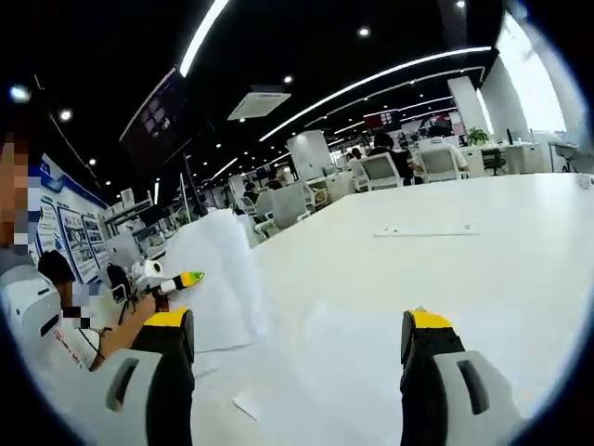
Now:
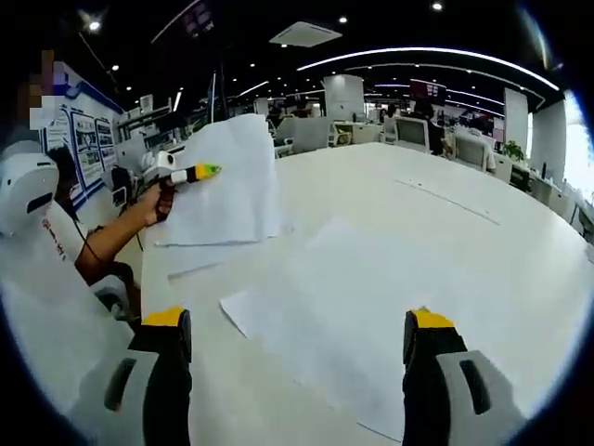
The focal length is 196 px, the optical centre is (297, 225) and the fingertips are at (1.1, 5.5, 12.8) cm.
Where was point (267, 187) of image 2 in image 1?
[250, 286]
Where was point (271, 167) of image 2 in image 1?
[250, 265]
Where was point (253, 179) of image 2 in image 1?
[236, 279]
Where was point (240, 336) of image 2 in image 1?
[255, 424]
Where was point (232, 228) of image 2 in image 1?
[226, 331]
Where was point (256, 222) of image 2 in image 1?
[246, 324]
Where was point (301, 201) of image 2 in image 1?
[284, 290]
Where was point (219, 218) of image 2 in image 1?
[213, 323]
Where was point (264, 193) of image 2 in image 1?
[248, 293]
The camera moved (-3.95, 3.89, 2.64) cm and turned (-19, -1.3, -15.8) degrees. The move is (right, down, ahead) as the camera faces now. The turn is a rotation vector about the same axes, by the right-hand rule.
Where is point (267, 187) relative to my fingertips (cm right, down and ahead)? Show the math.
Match in image 1: (250, 286)
Lens distortion: too large to triangulate
Depth: about 31.3 cm
Right of the camera: about -4.9 cm
Down from the camera: about -6.3 cm
From the fingertips = (right, down, depth) - fingertips = (-4.9, -6.3, 31.3) - (1.1, 5.5, 12.8) = (-6.0, -11.8, 18.5) cm
Between the fingers? no
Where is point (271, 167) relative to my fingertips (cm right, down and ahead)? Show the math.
Match in image 1: (250, 265)
Lens distortion: too large to triangulate
Depth: about 32.4 cm
Right of the camera: about -4.5 cm
Down from the camera: about -9.9 cm
From the fingertips = (right, down, depth) - fingertips = (-4.5, -9.9, 32.4) - (1.1, 5.5, 12.8) = (-5.6, -15.4, 19.6) cm
Between the fingers? no
